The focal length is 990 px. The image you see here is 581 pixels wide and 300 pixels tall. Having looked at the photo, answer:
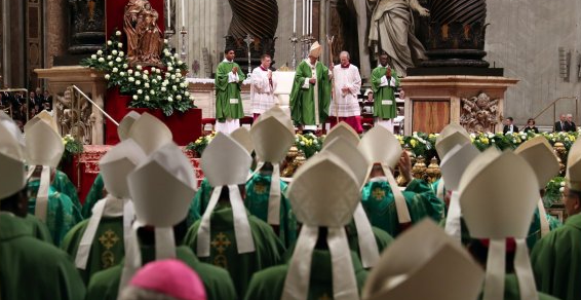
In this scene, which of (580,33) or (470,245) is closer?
(470,245)

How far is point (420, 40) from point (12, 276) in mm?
20841

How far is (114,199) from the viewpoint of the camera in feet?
14.4

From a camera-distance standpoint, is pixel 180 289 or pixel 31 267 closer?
pixel 180 289

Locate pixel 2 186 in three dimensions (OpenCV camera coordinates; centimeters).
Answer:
(-107, 14, 366)

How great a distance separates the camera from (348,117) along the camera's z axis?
17156mm

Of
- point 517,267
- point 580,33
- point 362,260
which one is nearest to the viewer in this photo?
point 517,267

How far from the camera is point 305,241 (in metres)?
3.36

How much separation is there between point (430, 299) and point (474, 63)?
12.1m

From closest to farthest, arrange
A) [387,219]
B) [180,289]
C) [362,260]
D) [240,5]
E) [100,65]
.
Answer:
[180,289], [362,260], [387,219], [100,65], [240,5]

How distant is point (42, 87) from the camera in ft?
81.5

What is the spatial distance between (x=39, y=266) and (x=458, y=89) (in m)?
11.1

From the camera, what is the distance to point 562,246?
451 cm

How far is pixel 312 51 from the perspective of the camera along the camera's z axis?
1626 cm

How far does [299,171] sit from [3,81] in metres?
22.7

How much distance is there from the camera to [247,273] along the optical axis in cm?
465

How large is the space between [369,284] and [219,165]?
248cm

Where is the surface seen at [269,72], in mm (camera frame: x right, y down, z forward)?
(-349, -1284, 16316)

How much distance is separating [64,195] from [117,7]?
7.64 m

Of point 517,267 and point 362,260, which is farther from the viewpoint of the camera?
point 362,260

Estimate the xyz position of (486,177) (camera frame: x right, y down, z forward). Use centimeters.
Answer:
(66, 9, 331)

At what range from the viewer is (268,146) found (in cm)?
563

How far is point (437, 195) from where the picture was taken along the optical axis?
5889 millimetres
